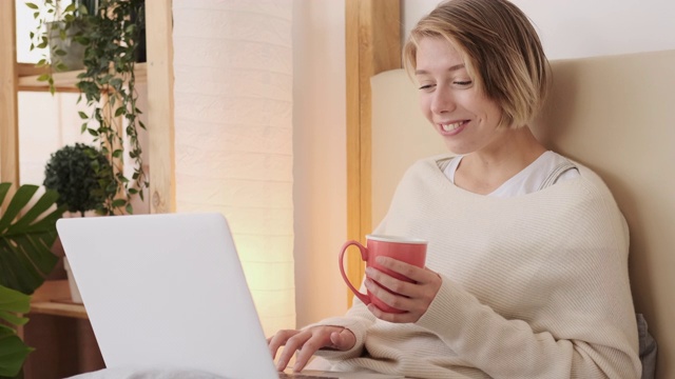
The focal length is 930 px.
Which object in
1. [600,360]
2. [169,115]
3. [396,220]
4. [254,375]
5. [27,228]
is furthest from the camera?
[27,228]

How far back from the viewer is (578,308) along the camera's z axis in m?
1.44

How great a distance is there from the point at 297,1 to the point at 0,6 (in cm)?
90

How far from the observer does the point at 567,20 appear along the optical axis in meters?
1.81

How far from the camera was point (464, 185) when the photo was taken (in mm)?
1658

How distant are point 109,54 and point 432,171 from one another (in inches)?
40.6

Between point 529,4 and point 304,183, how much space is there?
714 millimetres

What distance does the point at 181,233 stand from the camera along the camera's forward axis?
1.16 metres

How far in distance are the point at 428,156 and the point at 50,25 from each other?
1.21 m

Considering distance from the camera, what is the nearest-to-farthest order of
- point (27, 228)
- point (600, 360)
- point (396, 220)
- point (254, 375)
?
point (254, 375) < point (600, 360) < point (396, 220) < point (27, 228)

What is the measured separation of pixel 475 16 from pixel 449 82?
0.12 meters

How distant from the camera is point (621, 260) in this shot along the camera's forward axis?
1.45 meters

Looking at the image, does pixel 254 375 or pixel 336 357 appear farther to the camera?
pixel 336 357

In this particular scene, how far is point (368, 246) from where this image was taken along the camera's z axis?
1.29 metres

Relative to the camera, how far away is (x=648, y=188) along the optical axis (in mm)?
1513

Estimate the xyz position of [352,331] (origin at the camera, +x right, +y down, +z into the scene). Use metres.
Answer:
(0.03, 0.24, 1.56)

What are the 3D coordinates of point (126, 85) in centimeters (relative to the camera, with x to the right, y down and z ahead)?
(-58, -29, 255)

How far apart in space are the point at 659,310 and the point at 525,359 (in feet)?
0.89

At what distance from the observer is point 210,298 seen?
117 cm

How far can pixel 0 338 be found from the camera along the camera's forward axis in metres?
2.22

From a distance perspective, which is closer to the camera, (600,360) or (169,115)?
(600,360)

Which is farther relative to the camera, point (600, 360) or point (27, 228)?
point (27, 228)

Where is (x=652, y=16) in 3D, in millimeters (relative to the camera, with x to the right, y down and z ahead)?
(569, -314, 1675)
